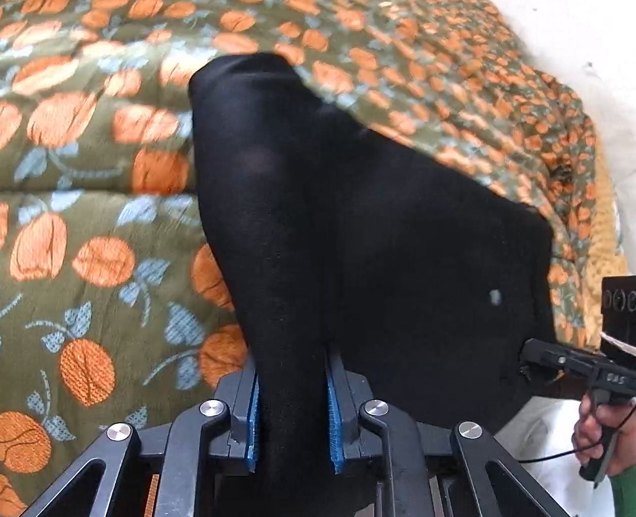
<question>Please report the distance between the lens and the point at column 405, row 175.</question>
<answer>18.3 cm</answer>
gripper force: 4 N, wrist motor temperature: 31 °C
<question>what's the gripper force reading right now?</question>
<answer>the gripper force is 4 N.</answer>
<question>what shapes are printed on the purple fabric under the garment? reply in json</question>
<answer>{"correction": "the fabric is olive green, not purple", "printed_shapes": "round fruit-like shapes with leaves"}</answer>
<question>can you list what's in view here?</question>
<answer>there's a black garment, a patterned fabric, gripper jaws at the bottom, and a hand by another dark device on the right.</answer>
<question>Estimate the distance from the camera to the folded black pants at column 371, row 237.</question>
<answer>15.4 cm</answer>
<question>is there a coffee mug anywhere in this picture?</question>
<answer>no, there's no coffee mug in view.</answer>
